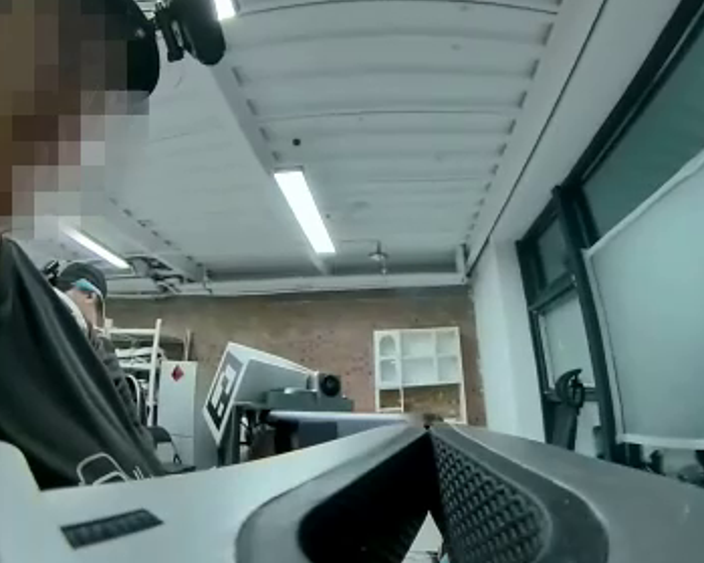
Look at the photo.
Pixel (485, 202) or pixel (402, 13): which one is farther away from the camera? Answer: The farther one is pixel (485, 202).
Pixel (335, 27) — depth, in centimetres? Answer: 131 cm.
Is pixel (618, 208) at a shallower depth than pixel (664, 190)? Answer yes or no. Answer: no
